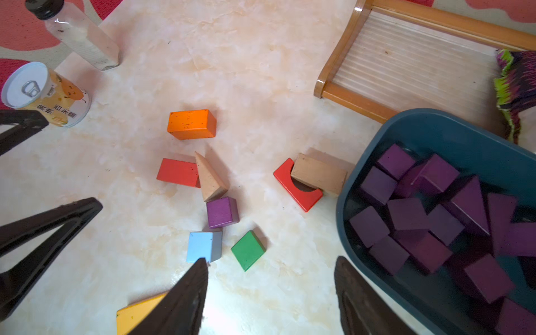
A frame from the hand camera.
If the light-blue block located at (203, 242) and the purple brick located at (369, 226) traded places, would the light-blue block located at (203, 242) end up to the left or right of the purple brick located at (369, 226)?
(A) right (B) left
-> (A)
If a robot correctly reported which side of the light-blue block located at (203, 242) the purple brick located at (369, 226) is on, what did it report, left or right?
(A) right (B) left
-> (A)
If this image loads line by line from the bottom up, which of the purple brick located at (369, 226) or the plain wood block located at (319, 175) appears on screen first?
(A) the plain wood block (B) the purple brick
-> (B)
